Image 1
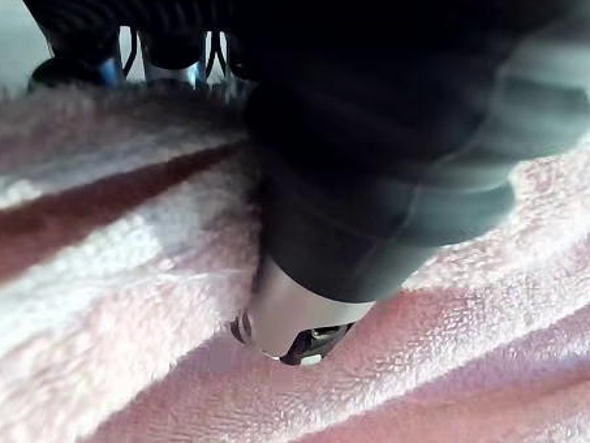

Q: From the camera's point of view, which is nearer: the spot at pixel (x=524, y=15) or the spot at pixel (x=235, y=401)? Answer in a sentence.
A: Looking at the spot at pixel (x=524, y=15) and the spot at pixel (x=235, y=401), the camera sits closer to the spot at pixel (x=524, y=15).
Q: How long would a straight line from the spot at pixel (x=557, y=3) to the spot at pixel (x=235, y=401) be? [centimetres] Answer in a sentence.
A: The spot at pixel (x=235, y=401) lies at a distance from the spot at pixel (x=557, y=3) of about 11 cm.
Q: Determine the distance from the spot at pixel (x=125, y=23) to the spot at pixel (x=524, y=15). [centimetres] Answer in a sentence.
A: The spot at pixel (x=125, y=23) and the spot at pixel (x=524, y=15) sit about 7 cm from each other.
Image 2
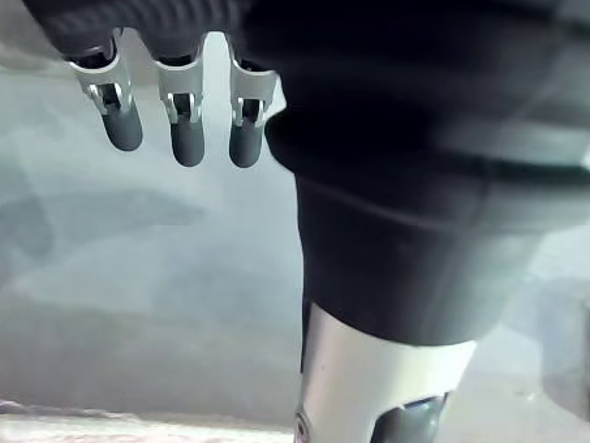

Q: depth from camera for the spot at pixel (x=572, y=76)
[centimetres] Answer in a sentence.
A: The z-distance from the camera to the spot at pixel (x=572, y=76) is 5 cm.
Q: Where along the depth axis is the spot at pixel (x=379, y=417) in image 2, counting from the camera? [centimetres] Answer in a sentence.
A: The distance from the camera to the spot at pixel (x=379, y=417) in image 2 is 8 cm.
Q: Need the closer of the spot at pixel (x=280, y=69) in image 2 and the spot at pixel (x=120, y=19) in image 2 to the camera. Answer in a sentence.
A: When the spot at pixel (x=280, y=69) in image 2 and the spot at pixel (x=120, y=19) in image 2 are compared by distance to the camera, the closer is the spot at pixel (x=280, y=69) in image 2.
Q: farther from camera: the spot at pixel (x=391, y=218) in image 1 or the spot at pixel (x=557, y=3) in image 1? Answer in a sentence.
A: Given the spot at pixel (x=391, y=218) in image 1 and the spot at pixel (x=557, y=3) in image 1, the farther one from the lens is the spot at pixel (x=391, y=218) in image 1.
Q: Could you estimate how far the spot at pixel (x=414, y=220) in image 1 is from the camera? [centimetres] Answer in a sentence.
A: Measured from the camera, the spot at pixel (x=414, y=220) in image 1 is 7 cm away.
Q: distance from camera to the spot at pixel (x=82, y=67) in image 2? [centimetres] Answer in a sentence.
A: The range from the camera to the spot at pixel (x=82, y=67) in image 2 is 13 cm.
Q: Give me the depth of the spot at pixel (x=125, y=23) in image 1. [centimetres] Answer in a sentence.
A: Looking through the camera, the spot at pixel (x=125, y=23) in image 1 is about 8 cm away.
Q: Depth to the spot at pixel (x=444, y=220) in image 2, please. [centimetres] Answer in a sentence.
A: The camera is separated from the spot at pixel (x=444, y=220) in image 2 by 6 cm.
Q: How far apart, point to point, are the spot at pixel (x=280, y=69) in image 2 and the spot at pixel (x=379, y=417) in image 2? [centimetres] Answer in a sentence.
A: distance from the spot at pixel (x=280, y=69) in image 2 to the spot at pixel (x=379, y=417) in image 2 is roughly 7 cm
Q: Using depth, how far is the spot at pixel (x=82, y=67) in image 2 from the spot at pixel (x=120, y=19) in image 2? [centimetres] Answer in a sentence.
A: A string stretched from the spot at pixel (x=82, y=67) in image 2 to the spot at pixel (x=120, y=19) in image 2 would measure 6 cm.
